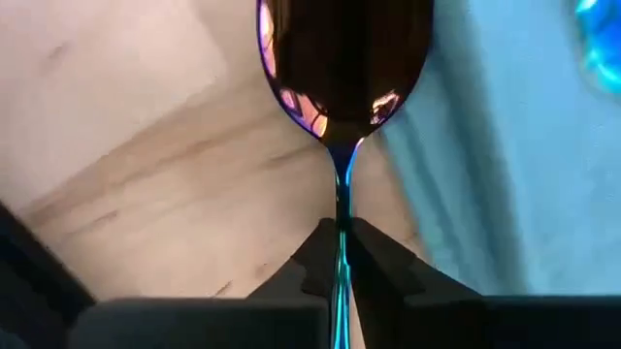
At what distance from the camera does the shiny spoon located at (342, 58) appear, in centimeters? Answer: Its depth is about 8.7 centimeters.
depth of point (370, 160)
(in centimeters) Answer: 10.6 centimeters.
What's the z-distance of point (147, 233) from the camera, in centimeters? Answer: Estimated at 12.2 centimeters.
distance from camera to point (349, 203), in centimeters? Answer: 10.4 centimeters, roughly.
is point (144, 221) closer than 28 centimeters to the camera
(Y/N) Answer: Y
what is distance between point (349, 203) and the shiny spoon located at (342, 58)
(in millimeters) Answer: ~45 millimeters
